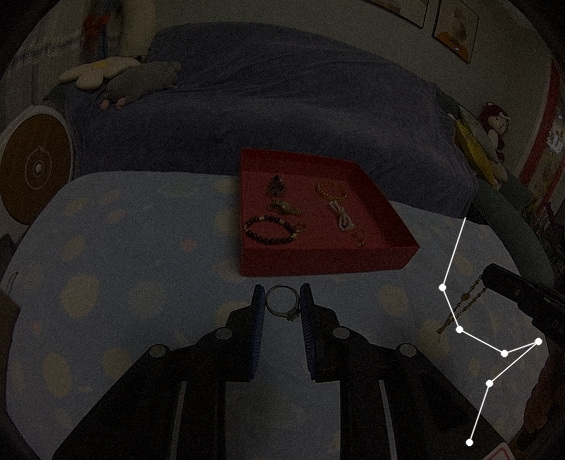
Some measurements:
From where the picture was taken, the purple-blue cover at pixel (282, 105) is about 81.8 centimeters away.
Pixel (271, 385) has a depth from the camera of 16.3 centimeters.
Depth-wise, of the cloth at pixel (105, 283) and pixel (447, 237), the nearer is the cloth at pixel (105, 283).
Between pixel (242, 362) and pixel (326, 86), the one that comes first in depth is pixel (242, 362).
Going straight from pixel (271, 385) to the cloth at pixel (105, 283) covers 21.1 centimeters.
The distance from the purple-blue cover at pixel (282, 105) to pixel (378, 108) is 61.1 centimeters.
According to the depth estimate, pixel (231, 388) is 15.4 centimeters from the camera.
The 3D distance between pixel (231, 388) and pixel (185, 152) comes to 81.5 centimeters.
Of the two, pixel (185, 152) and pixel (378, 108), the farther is pixel (378, 108).
